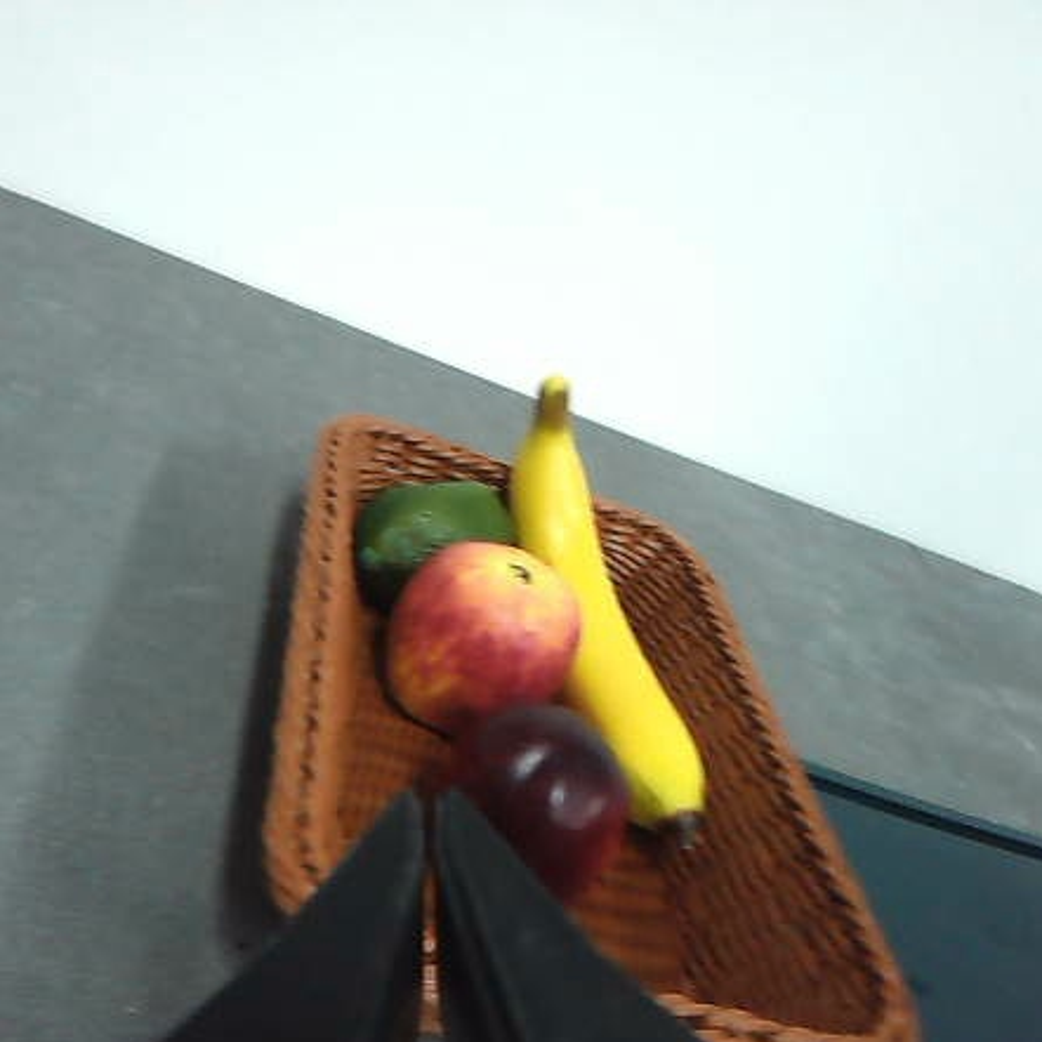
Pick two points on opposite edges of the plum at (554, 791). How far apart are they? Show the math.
True size: about 5.6 cm
Edges: (486, 717), (612, 854)
Size in the image = sqrt((612 - 486)^2 + (854 - 717)^2) = 186 px
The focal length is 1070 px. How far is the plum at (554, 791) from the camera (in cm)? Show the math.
Distance from the camera = focal length * true size / size in the image = 1070 * 5.6 / 186 = 32.2 cm
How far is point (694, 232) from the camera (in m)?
0.706
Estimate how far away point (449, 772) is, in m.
0.340
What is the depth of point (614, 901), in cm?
37.4
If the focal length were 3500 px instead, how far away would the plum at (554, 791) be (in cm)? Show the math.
Distance from the camera = focal length * true size / size in the image = 3500 * 5.6 / 186 = 105.4 cm
